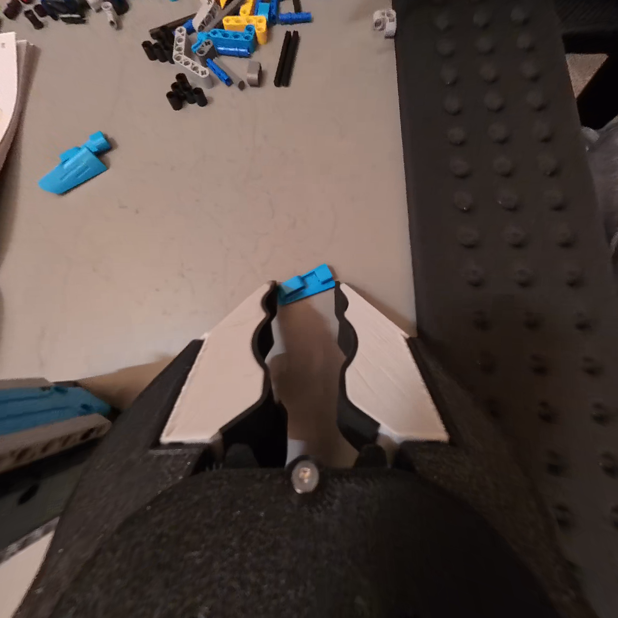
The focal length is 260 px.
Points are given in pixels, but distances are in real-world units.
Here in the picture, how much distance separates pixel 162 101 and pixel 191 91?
25 millimetres

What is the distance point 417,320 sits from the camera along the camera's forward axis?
14.9 cm

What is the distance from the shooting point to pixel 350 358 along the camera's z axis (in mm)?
97

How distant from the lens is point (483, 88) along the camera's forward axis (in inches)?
6.23

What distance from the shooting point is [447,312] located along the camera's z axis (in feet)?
0.447

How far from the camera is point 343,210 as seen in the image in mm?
166

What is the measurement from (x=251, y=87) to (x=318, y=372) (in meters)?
0.205

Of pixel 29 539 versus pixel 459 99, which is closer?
pixel 29 539

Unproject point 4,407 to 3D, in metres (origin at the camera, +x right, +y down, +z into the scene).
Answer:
(-0.110, 0.035, 0.093)

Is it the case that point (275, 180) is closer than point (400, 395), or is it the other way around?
point (400, 395)

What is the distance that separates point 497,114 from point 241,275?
0.181 metres

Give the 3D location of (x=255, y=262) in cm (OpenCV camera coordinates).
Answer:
(-3.3, -2.9, 16.1)

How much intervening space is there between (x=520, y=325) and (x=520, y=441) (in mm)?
55

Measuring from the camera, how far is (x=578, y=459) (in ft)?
0.383

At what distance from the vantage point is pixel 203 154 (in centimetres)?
17.6

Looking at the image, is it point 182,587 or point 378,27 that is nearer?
point 182,587

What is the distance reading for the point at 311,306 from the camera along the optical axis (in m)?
0.154
